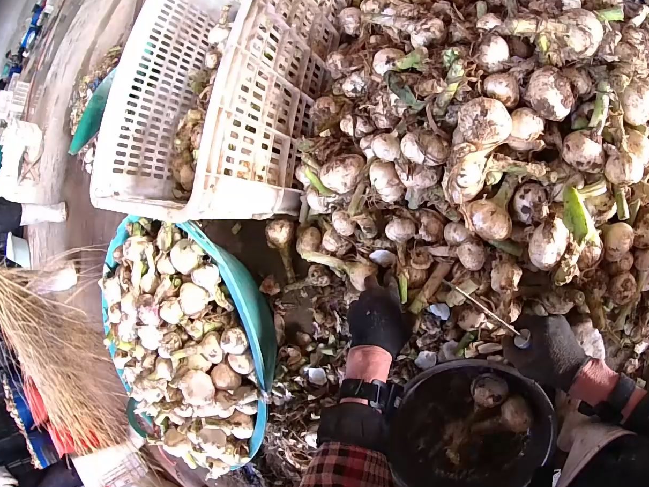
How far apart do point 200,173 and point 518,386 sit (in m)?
0.548

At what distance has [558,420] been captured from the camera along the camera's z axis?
1.135 feet

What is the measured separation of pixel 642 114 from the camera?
0.213 meters

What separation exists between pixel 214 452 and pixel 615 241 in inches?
27.86

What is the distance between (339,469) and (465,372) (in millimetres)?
300

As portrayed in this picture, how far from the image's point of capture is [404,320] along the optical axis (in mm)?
444

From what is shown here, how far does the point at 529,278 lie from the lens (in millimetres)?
412

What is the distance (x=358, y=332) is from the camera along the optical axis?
431 millimetres

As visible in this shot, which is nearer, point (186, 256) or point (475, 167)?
point (475, 167)

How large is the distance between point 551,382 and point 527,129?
28.8 cm

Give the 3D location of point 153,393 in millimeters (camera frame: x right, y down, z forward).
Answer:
(-339, 266, 512)

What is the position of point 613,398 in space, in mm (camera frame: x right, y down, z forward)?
(286, 166, 214)

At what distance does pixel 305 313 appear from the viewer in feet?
2.067

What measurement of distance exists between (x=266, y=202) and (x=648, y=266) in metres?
0.587

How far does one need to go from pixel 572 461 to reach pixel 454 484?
0.904 ft

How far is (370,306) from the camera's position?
1.426 ft

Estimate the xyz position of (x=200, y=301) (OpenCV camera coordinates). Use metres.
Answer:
(-0.212, 0.092, 0.520)

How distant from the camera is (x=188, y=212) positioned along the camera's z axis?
14.91 inches

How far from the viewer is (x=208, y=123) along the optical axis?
1.183 feet

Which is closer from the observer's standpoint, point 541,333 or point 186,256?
point 541,333
